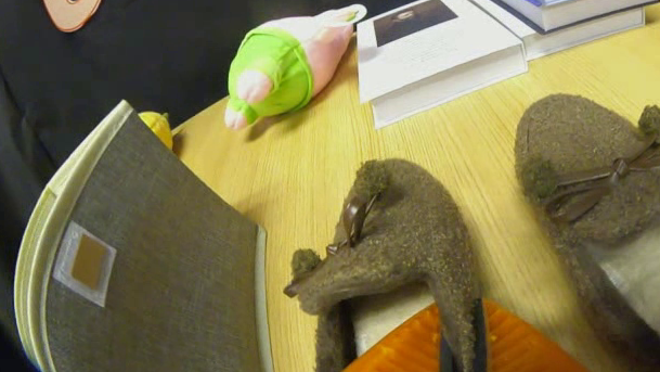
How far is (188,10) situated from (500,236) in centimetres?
75.2

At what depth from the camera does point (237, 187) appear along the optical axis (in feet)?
1.36

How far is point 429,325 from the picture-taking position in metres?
0.12

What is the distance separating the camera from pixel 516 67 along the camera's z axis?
278 mm

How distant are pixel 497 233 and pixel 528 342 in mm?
110

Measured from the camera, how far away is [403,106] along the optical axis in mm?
320

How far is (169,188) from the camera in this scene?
236 mm

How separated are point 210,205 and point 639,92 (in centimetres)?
35.6

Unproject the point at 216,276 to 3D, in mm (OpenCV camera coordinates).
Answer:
(-85, 71, 238)

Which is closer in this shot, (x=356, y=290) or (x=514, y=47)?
(x=356, y=290)

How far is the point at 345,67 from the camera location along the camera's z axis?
1.601ft

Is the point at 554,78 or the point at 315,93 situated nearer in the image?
the point at 554,78

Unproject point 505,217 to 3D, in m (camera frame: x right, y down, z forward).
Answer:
(0.107, 0.024, 0.199)

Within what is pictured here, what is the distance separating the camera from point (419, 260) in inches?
5.49

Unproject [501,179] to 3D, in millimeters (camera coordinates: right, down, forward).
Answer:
(115, -4, 220)

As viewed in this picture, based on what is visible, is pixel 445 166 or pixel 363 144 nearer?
pixel 445 166

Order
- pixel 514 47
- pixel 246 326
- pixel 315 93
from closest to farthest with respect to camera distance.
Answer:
pixel 246 326 < pixel 514 47 < pixel 315 93

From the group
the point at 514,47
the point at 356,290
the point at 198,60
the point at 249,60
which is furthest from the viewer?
the point at 198,60

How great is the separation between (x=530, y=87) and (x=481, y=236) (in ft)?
0.56

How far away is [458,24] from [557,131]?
27.4 cm

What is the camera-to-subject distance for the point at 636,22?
8.85 inches

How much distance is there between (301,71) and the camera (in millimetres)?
397

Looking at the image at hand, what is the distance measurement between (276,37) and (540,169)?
1.137ft
